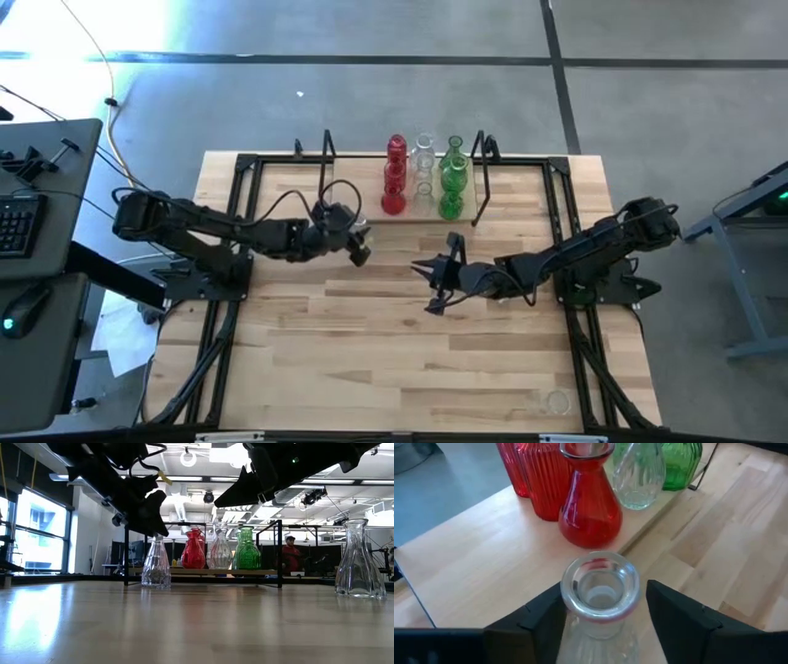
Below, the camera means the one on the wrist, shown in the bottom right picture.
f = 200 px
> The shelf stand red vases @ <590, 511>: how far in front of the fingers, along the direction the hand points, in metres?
About 0.087 metres.
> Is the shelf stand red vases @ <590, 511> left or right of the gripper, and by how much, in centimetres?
Left 1.2 centimetres.
